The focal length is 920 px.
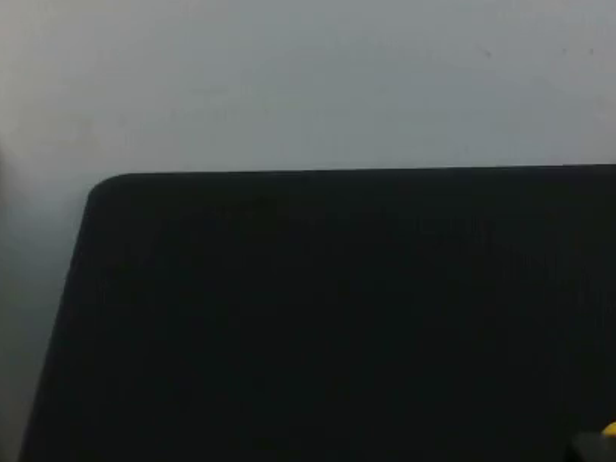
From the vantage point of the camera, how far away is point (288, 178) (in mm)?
763

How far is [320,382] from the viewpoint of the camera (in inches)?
21.93

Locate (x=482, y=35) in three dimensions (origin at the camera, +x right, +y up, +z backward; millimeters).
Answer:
(131, 147, -710)

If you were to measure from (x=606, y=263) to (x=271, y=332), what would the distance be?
250 millimetres

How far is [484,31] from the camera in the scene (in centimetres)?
70.8

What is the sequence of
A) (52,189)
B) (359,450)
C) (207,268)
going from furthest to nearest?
(52,189), (207,268), (359,450)

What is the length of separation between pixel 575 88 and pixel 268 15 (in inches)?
9.80

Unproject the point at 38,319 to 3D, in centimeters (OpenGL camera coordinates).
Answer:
(-25.0, -8.3, -85.2)

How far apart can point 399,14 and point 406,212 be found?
0.488 feet

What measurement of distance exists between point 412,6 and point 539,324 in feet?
0.828

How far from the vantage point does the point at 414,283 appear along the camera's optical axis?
644 millimetres

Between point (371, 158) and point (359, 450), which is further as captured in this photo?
point (371, 158)

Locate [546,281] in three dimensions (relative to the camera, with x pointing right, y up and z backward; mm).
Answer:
(165, -36, -648)

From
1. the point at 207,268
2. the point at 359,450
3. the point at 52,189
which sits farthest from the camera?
the point at 52,189

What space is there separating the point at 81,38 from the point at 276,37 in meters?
0.145

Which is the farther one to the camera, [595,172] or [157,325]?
[595,172]

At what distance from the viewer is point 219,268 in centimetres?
65.5

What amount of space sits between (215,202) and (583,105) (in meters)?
0.302

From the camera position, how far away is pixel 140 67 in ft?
2.332

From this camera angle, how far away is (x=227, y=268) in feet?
2.148

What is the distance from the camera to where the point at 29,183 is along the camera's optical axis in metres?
0.767

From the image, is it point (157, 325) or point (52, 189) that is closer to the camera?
point (157, 325)

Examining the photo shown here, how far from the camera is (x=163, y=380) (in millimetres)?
555
